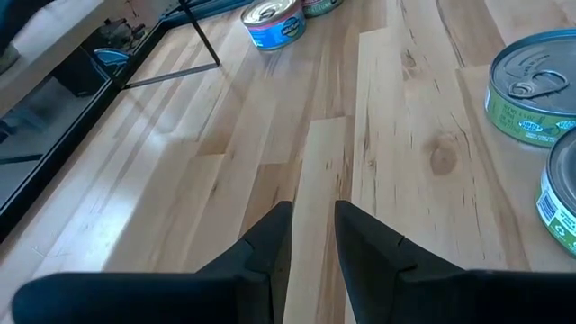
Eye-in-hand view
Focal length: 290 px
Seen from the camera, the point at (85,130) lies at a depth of 44.6 cm.
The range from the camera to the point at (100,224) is 30.1 cm.
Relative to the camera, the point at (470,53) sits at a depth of 26.8 cm.
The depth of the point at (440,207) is 19.0 cm.
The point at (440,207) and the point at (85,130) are 49.4 cm apart.
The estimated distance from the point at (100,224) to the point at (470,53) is 40.2 cm.
